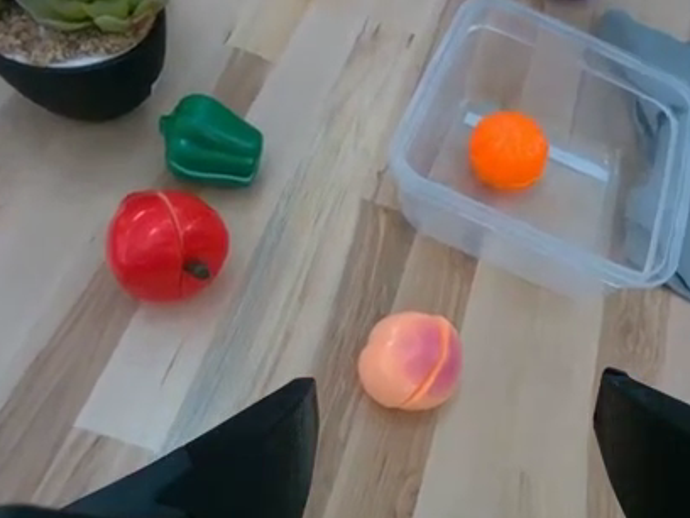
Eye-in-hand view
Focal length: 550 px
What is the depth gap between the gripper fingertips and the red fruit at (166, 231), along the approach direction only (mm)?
163 millimeters

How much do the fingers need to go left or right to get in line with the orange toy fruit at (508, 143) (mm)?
right: 56 millimeters

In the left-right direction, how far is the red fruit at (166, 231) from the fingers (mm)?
left: 125 millimeters

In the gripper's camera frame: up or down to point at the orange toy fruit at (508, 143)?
up

